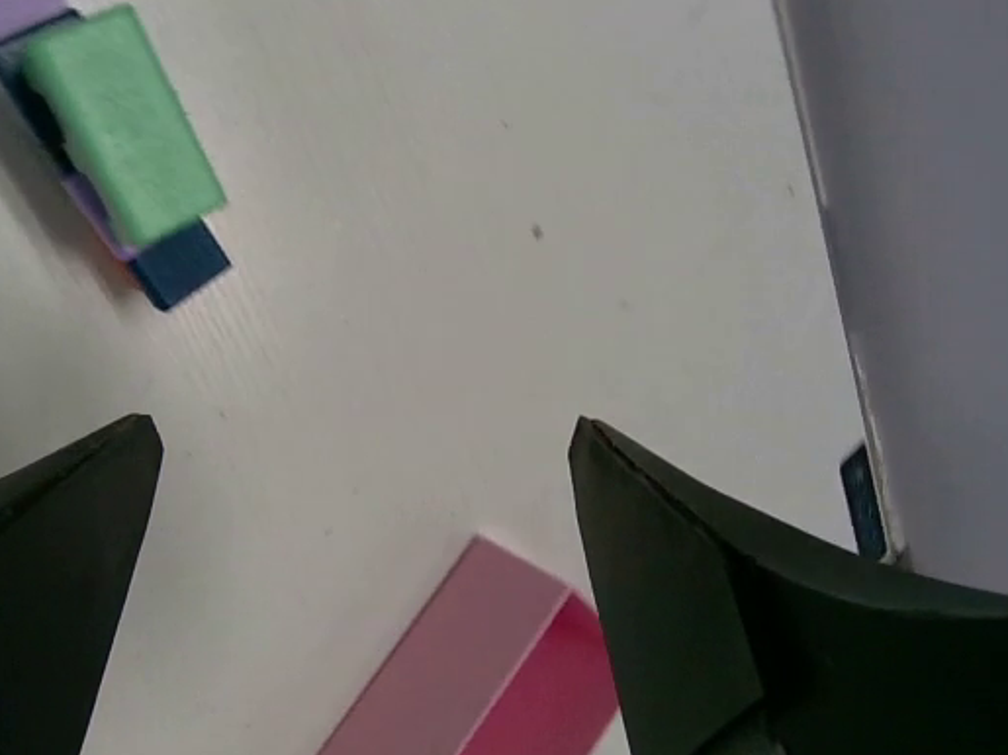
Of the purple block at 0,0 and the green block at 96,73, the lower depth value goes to the green block.
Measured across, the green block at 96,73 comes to 33 mm.
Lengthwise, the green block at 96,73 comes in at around 58 mm.
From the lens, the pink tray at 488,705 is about 322 mm away.
